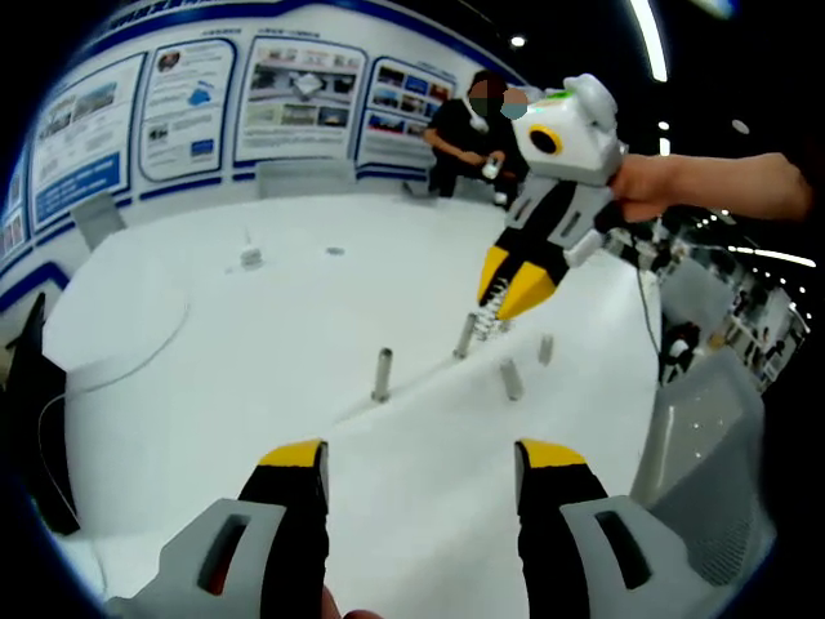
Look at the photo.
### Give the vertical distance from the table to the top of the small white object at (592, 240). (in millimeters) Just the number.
187

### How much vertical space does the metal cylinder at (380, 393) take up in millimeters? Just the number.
58

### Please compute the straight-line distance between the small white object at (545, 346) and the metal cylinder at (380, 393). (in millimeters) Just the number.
245

